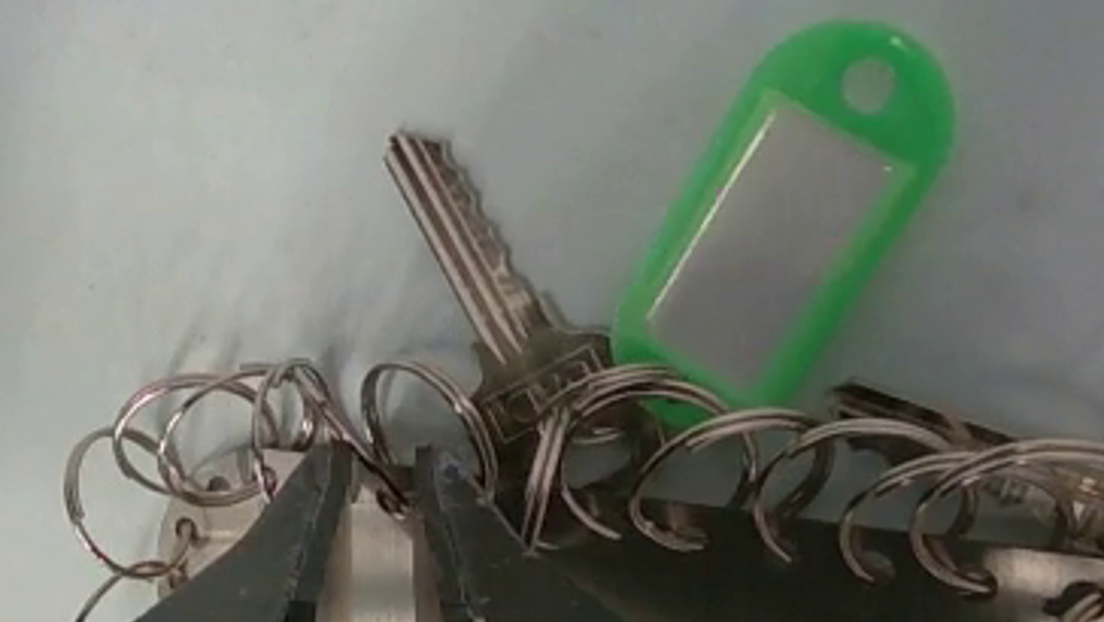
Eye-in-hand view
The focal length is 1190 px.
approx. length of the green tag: 44 millimetres.
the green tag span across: 22 millimetres.
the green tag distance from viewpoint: 133 millimetres.
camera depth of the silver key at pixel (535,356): 148 millimetres.
